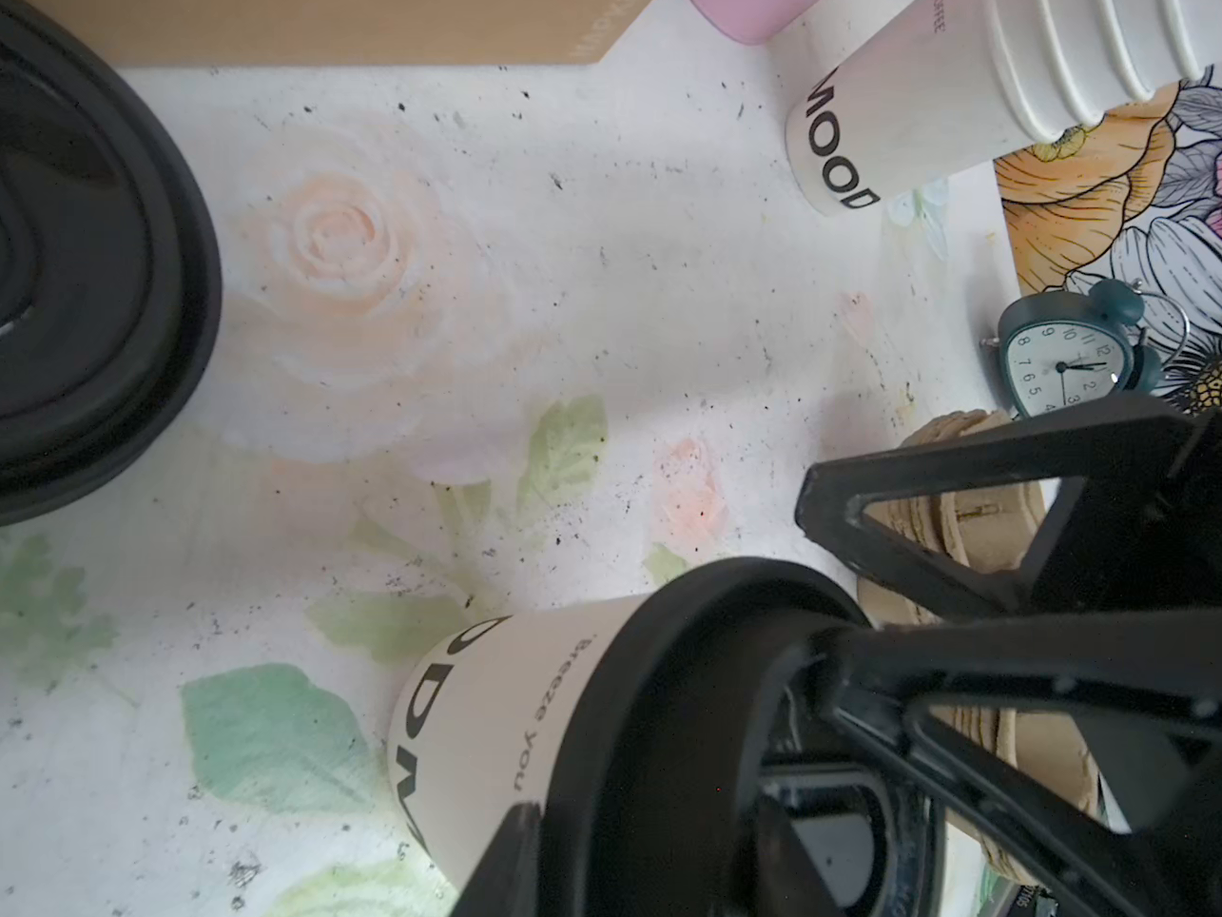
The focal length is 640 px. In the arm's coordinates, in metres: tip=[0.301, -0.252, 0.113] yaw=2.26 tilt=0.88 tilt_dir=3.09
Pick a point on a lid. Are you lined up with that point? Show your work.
Lid: pixel (645, 767)
Where the gripper would land if lowered vertically: (648, 841)
Offset right in the picture ≈ 0.000 m
Offset up in the picture ≈ 0.010 m
Picture right, in the arm's axes = (cos(yaw), sin(yaw)) = (cos(2.26), sin(2.26)) = (-0.636, 0.772)
Picture up, in the arm's axes = (-sin(yaw), cos(yaw)) = (-0.772, -0.636)
Move = offset right × picture right + offset up × picture up = 0.000 × (-0.636, 0.772) + 0.010 × (-0.772, -0.636) = (-0.008, -0.006) m
Goal = tip + move = (0.301, -0.252) + (-0.008, -0.006) = (0.293, -0.258) m
Distance to move = √((-0.008)² + (-0.006)²) = 0.010 m
Lined up (within 0.02 m)? 0.010 < 0.02, so yes
